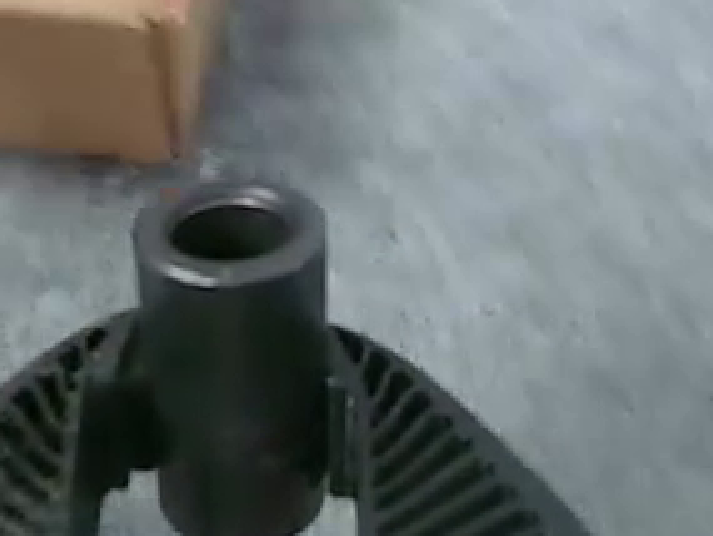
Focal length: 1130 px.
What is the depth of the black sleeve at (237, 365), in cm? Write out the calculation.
True size ≈ 2.1 cm
Edge pixels: (133, 365), (328, 365)
Size in pixels = 328 − 133 = 195 px
Distance from the camera = focal length × true size / size in pixels = 1130 × 2.1 / 195 = 12.2 cm
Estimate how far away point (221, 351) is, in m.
0.116
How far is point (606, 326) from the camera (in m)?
0.305
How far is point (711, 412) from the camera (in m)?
0.294
